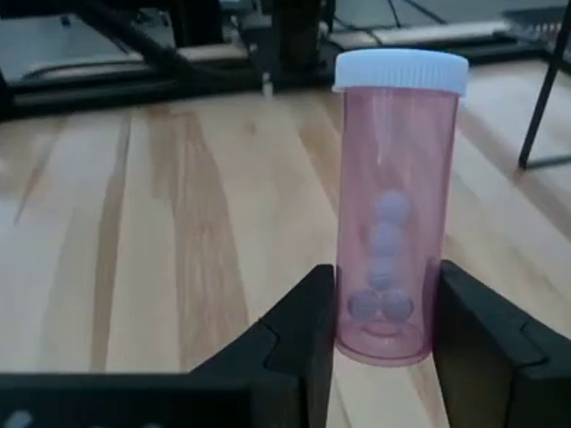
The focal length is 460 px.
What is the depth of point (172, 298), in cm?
31.9
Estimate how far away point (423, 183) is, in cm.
8.8
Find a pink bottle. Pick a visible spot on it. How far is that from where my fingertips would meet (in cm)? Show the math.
Where the fingertips would meet: pixel (378, 283), depth ≈ 10.9 cm
Pink bottle: pixel (400, 84), depth ≈ 8.3 cm
Forward = object depth − fingertip depth = 8.3 − 10.9 = -2.6 cm
Right of the fingertips ≈ 0.2 cm
Down from the fingertips ≈ -4.1 cm
Straight-line distance = √(forward² + right² + down²) = √((-2.6)² + 0.2² + (-4.1)²) = 4.9 cm
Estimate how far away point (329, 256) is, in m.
0.353
